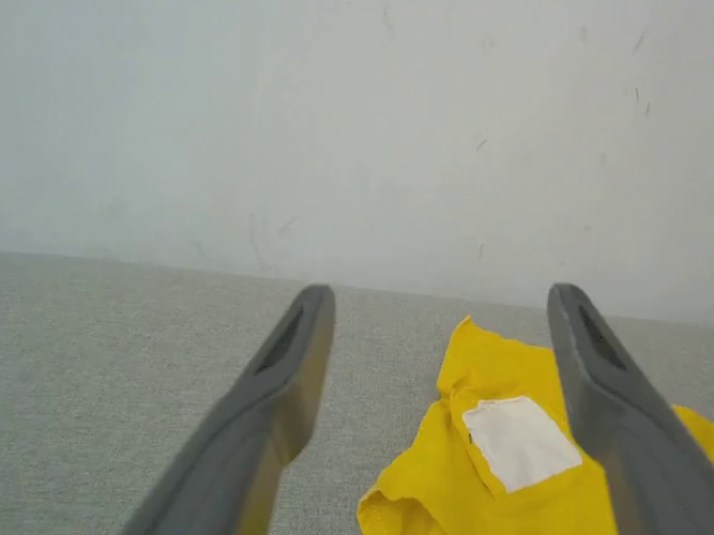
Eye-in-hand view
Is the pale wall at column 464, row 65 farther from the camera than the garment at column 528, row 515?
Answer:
Yes.
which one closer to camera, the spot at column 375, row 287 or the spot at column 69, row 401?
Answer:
spot at column 69, row 401
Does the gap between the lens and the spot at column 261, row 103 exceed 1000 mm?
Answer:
No.
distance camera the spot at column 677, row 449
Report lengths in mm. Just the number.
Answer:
62
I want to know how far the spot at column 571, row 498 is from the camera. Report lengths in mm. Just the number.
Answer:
259
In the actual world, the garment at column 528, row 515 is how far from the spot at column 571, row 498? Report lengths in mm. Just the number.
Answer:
25
